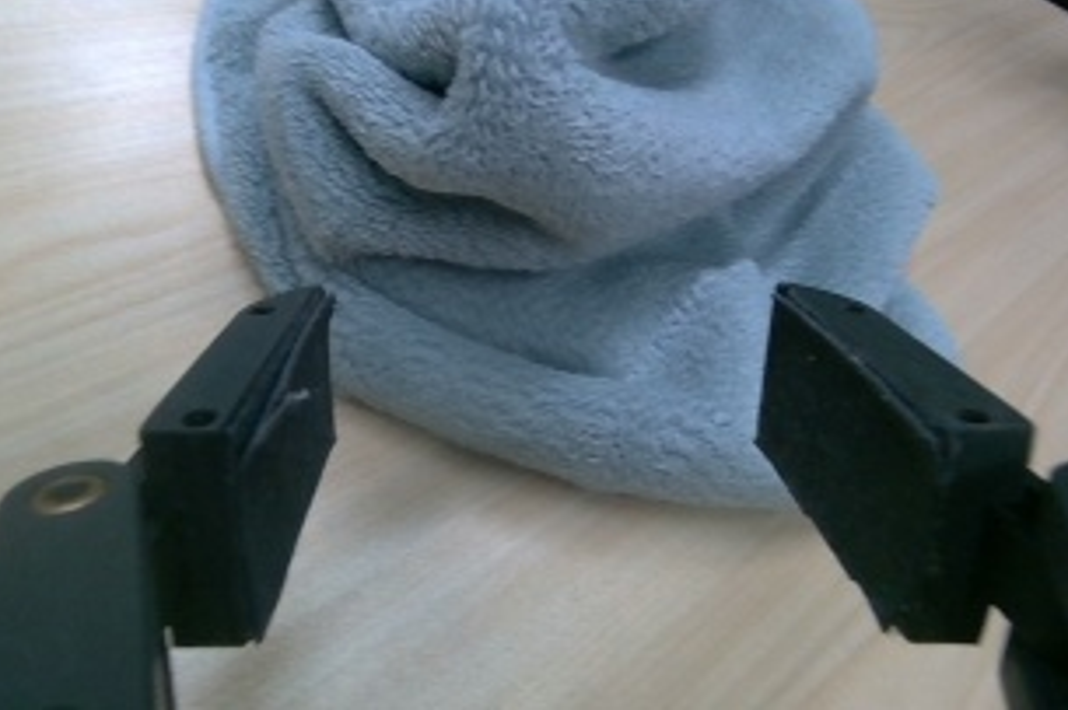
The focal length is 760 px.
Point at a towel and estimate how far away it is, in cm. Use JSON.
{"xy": [558, 155], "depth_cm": 14.6}
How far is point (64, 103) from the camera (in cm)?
20.0
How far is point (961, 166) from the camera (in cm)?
32.7
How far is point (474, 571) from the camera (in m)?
0.147
